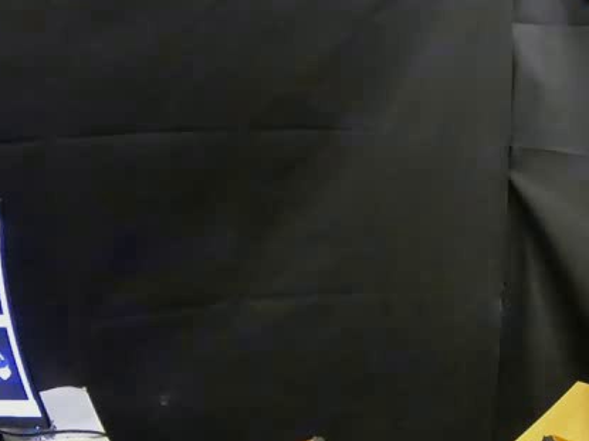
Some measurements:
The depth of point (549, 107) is 88.7 cm.
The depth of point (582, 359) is 84.5 cm.
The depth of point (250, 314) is 73.7 cm.
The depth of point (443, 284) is 90.7 cm.
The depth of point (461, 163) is 89.7 cm.
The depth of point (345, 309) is 81.6 cm.
